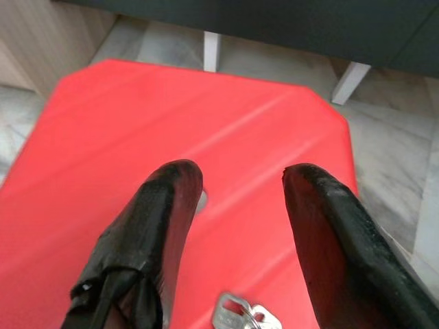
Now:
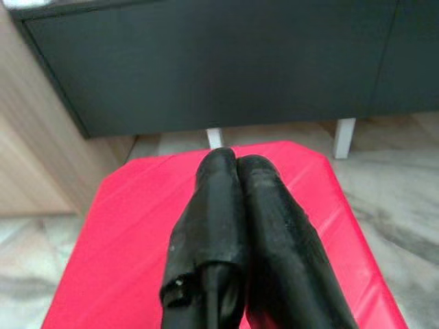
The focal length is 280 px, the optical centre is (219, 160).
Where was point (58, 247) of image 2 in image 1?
[13, 126]
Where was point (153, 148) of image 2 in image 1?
[138, 36]
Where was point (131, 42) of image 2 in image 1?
out of view
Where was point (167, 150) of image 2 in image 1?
[152, 43]
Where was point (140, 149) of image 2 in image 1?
[121, 33]
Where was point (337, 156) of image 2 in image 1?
[335, 101]
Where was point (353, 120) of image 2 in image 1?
[367, 67]
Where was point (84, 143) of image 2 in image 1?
[49, 7]
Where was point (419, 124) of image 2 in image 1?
[426, 87]
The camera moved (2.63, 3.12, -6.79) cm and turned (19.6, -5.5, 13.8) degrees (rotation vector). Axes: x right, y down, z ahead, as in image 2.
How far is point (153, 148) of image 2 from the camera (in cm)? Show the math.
In image 1: (138, 36)
Lens distortion: small
Without the rotation = (138, 36) rotated by (-19.6, 5.5, -13.8) degrees = (158, 157)
Parallax in y = 157 − 148 = 9 px, too small to triangulate
Estimated depth ≈ 109.5 cm
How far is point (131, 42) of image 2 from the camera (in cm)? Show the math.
In image 1: out of view, so can't triangulate
Estimated depth ≈ 60.5 cm
